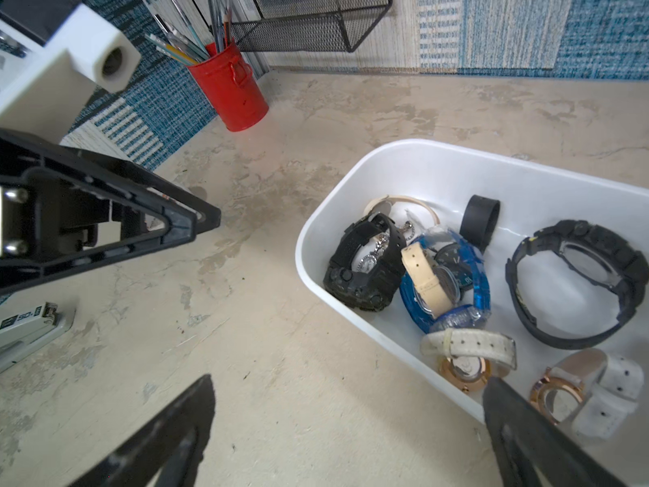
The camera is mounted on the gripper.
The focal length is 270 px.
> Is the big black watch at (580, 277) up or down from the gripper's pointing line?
Shift down.
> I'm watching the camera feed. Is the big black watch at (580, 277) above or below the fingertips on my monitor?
In the shot, the big black watch at (580, 277) is above the fingertips.
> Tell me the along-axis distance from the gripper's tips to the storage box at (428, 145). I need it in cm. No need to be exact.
20cm ahead.
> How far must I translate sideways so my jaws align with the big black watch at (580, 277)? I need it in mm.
I'd say 178mm right.
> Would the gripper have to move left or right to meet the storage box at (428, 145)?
Going by the photo, right.
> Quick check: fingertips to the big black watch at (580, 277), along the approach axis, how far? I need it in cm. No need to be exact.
12cm ahead.
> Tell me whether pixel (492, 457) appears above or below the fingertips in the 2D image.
In the 2D image, pixel (492, 457) is below the fingertips.
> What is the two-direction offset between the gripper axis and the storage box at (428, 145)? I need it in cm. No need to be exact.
It's 7cm right and 5cm up in the gripper's frame.
